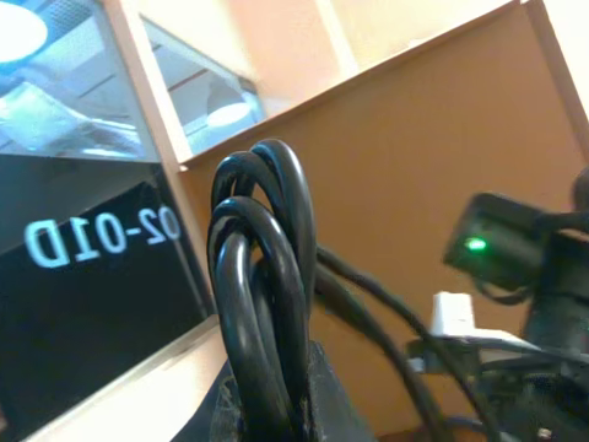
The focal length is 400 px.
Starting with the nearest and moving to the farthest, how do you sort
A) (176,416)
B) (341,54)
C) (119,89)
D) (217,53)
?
1. (176,416)
2. (119,89)
3. (217,53)
4. (341,54)

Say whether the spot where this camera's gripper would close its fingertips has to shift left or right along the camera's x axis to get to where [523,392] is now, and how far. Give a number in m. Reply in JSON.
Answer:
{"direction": "right", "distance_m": 0.153}

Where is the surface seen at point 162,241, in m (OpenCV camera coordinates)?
(-0.323, 0.050, 0.968)

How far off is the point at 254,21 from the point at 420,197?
5.822 ft

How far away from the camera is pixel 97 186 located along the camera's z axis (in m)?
0.837

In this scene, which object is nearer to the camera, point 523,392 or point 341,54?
point 523,392

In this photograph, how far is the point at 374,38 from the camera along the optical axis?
84.39 inches

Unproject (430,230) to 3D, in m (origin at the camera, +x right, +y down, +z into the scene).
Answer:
(0.294, 0.020, 0.870)

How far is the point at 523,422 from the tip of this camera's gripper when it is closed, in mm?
240

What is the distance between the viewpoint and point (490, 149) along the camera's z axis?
0.811 metres

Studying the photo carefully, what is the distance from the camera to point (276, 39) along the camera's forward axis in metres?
2.193

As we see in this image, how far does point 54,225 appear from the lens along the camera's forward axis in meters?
0.705

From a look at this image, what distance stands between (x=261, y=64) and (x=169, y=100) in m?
1.223

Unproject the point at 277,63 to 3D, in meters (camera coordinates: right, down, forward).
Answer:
(-0.093, -0.871, 2.198)

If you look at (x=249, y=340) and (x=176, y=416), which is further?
(x=176, y=416)

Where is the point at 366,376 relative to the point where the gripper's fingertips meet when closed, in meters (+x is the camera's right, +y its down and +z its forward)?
(0.175, 0.339, 0.863)

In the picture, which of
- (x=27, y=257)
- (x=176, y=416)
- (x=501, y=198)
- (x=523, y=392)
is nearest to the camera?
(x=523, y=392)

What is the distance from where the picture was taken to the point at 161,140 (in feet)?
3.516

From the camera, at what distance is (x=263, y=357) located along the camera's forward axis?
0.234 ft

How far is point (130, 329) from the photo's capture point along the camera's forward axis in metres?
0.776

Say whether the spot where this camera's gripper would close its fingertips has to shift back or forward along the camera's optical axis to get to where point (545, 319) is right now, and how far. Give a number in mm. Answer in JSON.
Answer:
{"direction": "forward", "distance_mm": 195}

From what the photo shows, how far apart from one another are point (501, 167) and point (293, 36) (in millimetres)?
1693

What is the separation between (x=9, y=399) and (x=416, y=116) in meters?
0.855

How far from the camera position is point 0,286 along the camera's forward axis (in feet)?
1.913

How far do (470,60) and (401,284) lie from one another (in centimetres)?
48.6

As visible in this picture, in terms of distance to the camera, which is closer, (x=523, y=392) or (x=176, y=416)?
(x=523, y=392)

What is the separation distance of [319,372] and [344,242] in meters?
0.862
